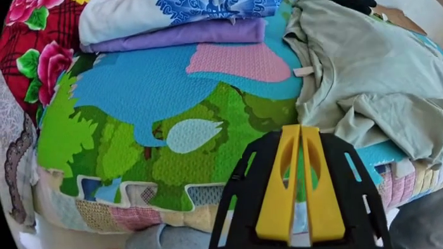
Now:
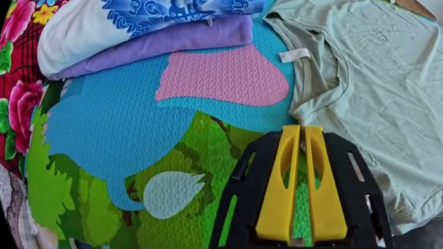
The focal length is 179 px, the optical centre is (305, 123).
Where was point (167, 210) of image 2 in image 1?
[187, 147]
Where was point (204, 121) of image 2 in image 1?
[225, 88]
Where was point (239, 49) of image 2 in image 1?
[254, 45]
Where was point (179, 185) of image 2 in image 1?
[201, 128]
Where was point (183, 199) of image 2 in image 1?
[202, 139]
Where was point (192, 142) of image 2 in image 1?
[215, 100]
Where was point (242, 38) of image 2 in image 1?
[256, 36]
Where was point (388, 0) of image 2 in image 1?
[381, 17]
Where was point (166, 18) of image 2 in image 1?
[203, 12]
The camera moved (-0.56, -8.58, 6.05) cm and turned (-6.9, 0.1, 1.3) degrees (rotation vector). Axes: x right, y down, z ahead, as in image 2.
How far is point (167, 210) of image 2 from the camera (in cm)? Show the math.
In image 1: (187, 147)
Lens distortion: too large to triangulate
Depth ≈ 14.8 cm
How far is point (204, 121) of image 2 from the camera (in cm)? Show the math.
In image 1: (225, 88)
Lens distortion: too large to triangulate
Depth ≈ 20.7 cm
